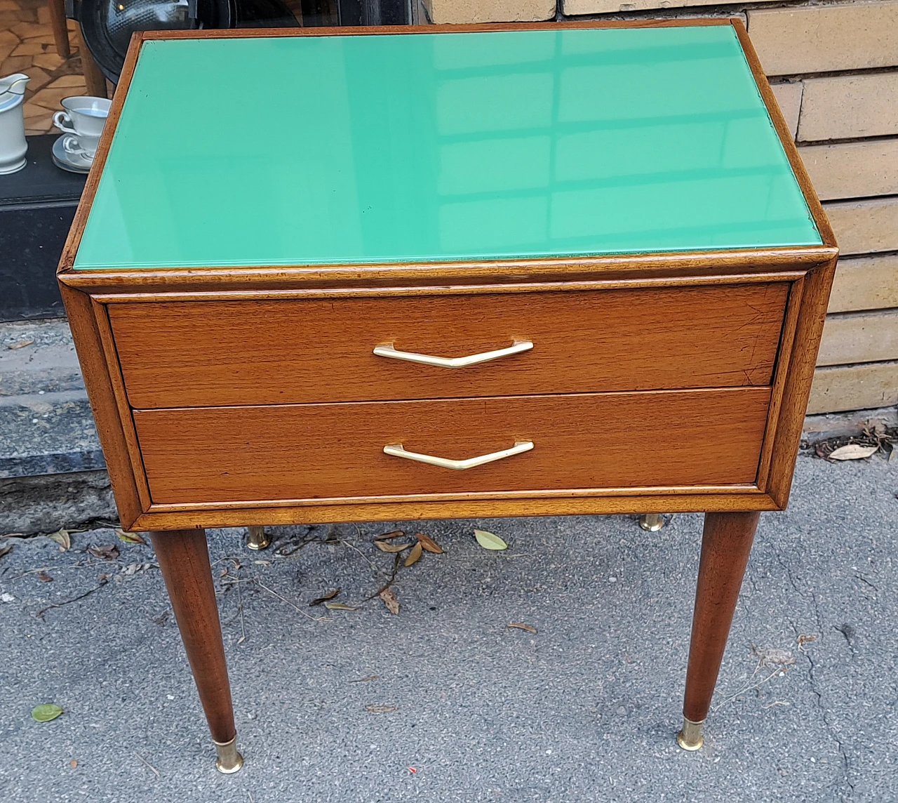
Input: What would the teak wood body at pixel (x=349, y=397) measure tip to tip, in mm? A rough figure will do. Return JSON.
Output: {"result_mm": 555}
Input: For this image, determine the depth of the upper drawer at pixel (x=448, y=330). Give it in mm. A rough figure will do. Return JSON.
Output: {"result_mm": 1094}
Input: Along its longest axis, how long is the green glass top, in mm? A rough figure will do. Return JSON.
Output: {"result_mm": 537}
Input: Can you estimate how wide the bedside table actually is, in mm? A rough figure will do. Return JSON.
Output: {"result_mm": 594}
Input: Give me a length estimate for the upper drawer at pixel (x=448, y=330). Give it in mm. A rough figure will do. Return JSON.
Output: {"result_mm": 496}
